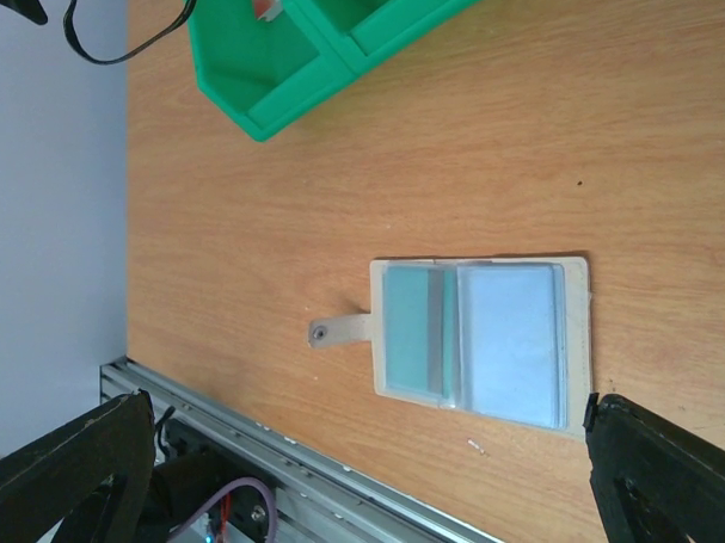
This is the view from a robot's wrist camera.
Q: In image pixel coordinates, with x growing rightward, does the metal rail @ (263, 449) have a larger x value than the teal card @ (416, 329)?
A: No.
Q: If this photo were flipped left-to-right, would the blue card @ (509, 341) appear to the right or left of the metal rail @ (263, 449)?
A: Left.
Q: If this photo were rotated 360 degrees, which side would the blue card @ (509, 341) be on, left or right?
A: Right.
